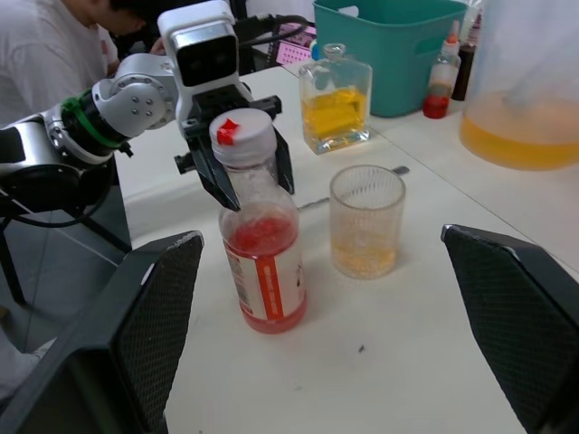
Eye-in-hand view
Operator: Estimate the distance that separates the little yellow liquid near (x=362, y=257) and the point at (x=430, y=61). Report lengths in mm.
Robot: 382 mm.
Operator: Estimate the distance that separates the point at (x=535, y=289) and the point at (x=488, y=270). Report lengths in mm.
Robot: 15 mm.
Operator: Estimate the distance that separates the point at (x=147, y=287) and the point at (x=183, y=204). Report lengths in mm.
Robot: 419 mm.
Operator: Estimate the distance that separates the point at (x=162, y=354) and the point at (x=16, y=62). Report lengths in mm.
Robot: 1053 mm.
Operator: How far into the scene is the little yellow liquid near (x=362, y=257), counting from the camera? Report lengths in mm.
Robot: 342 mm.
Operator: Let me know the depth of the point at (x=162, y=354). Report lengths in mm.
Robot: 72 mm.
Operator: quick q: the point at (x=430, y=61) under 300 mm from the cam?
Robot: Nope.
Operator: Which of the point at (x=16, y=62) and the point at (x=488, y=270) is the camera farther from?
Robot: The point at (x=16, y=62).
